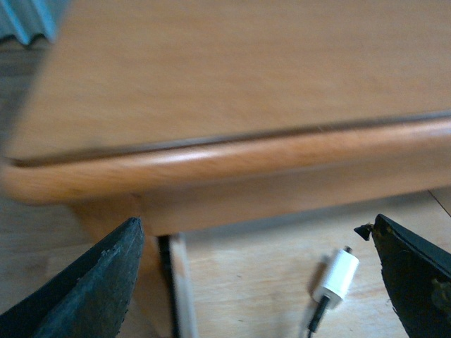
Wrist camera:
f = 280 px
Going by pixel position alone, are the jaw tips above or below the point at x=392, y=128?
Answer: Below.
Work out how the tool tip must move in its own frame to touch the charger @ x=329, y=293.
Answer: Right 3.5 inches / down 6.3 inches / forward 3.6 inches.
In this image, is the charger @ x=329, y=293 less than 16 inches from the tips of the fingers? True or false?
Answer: True.
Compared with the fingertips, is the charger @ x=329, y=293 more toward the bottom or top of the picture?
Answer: Bottom.
